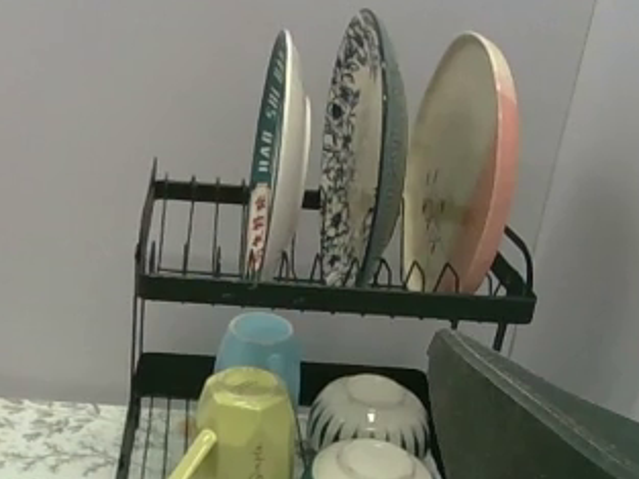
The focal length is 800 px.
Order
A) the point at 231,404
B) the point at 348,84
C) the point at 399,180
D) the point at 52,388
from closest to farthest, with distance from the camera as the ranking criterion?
the point at 399,180 < the point at 231,404 < the point at 348,84 < the point at 52,388

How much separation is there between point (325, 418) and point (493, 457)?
61.4 centimetres

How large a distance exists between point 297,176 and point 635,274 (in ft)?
0.854

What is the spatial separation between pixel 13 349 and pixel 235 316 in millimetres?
242

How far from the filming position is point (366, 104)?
25.17 inches

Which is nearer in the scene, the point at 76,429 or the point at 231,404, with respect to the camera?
the point at 231,404

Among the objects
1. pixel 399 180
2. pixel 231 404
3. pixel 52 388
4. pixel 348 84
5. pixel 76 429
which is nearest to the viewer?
pixel 399 180

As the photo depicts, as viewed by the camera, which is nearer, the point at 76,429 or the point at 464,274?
the point at 464,274

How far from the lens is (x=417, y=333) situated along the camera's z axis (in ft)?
2.683

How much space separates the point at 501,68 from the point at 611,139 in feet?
0.560

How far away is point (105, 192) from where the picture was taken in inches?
28.70

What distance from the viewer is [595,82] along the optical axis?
70.0cm

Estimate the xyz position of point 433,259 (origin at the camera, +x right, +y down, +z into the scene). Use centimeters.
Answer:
(8.3, 1.5, 61.4)

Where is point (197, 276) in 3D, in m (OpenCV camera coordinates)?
(-0.079, 0.024, 0.513)

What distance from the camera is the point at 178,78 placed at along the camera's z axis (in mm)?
700

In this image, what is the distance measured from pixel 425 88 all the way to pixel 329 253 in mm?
205

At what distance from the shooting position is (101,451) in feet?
2.373

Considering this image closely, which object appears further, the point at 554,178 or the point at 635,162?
the point at 554,178

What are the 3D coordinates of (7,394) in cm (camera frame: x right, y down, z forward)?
(-32.3, 16.1, 79.5)

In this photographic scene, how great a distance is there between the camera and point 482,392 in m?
0.123

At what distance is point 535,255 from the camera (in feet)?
2.589

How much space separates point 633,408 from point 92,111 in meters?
0.494

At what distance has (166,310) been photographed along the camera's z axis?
778 millimetres
